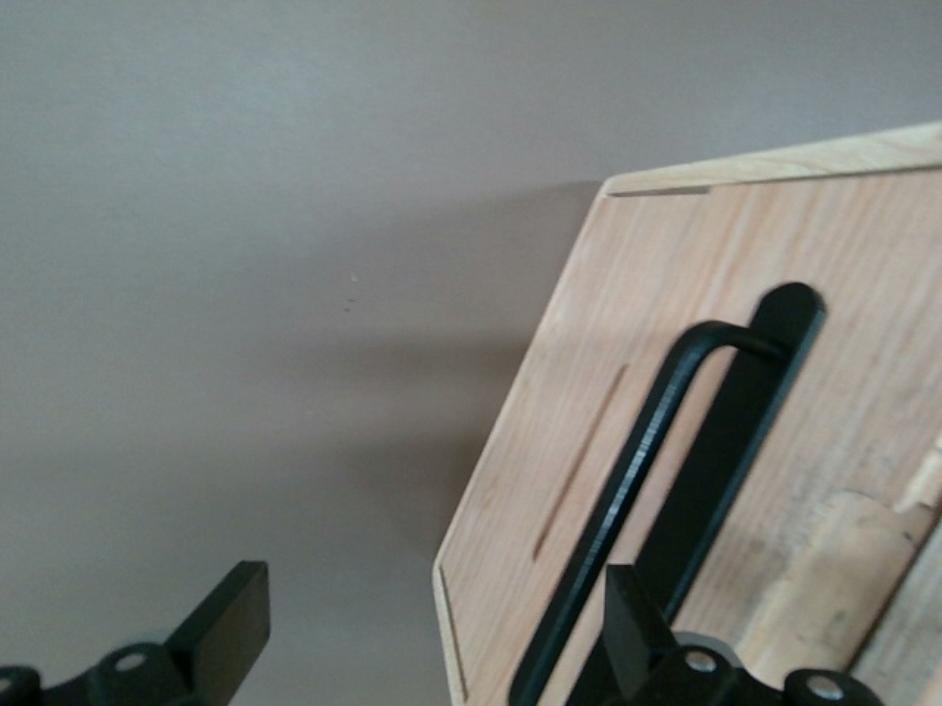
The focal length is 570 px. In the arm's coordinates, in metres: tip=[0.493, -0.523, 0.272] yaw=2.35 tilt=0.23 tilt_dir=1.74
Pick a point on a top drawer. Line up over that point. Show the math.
Top drawer: at (589, 369)
Spot straight below the gripper: (388, 329)
Gap right in the image ≈ 0.107 m
Gap up in the image ≈ -0.001 m
Image right, in the arm's axes = (cos(yaw), sin(yaw)) = (cos(2.35), sin(2.35)) = (-0.703, 0.711)
Image up, in the arm's axes = (-sin(yaw), cos(yaw)) = (-0.711, -0.703)
Move = gap right * image right + gap up * image up = 0.107 * (-0.703, 0.711) + (-0.001) * (-0.711, -0.703) = (-0.075, 0.077) m
New position = tip + move = (0.493, -0.523) + (-0.075, 0.077) = (0.418, -0.446) m
Distance to move = sqrt((-0.075)^2 + 0.077^2) = 0.107 m
Lined up already (within 0.02 m)? 0.107 >= 0.02, so no
